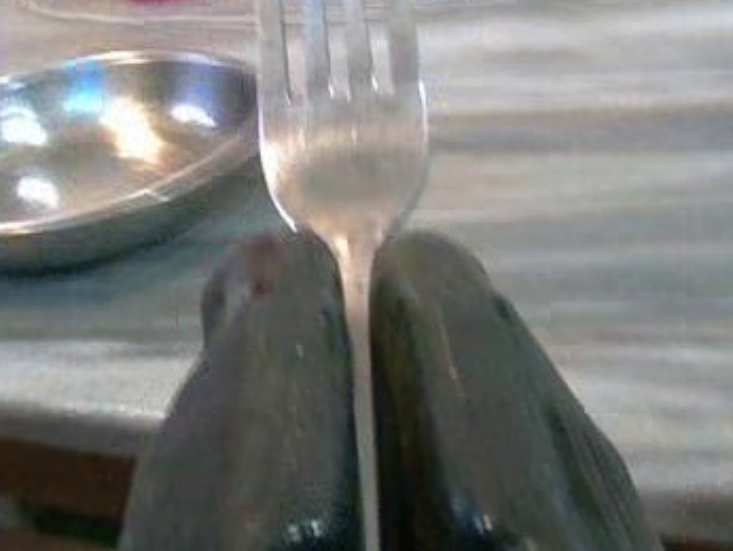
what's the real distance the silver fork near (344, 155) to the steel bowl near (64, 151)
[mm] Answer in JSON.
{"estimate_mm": 251}
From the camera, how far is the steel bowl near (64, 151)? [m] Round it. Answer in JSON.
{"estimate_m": 0.34}
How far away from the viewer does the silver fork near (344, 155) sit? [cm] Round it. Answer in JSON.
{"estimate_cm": 12}
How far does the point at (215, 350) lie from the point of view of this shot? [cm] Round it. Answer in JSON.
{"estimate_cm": 7}
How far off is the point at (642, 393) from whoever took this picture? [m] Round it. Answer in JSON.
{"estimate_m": 0.22}
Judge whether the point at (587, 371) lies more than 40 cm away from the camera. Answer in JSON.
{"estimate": false}
